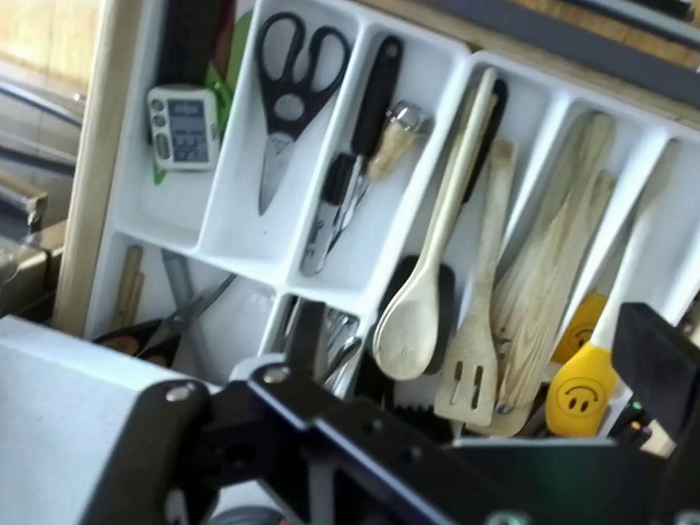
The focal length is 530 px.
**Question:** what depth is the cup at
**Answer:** no cup visible

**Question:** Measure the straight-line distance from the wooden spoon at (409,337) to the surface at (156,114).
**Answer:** 12.6 in

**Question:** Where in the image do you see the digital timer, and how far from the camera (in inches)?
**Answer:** (186,129), 20.6 in

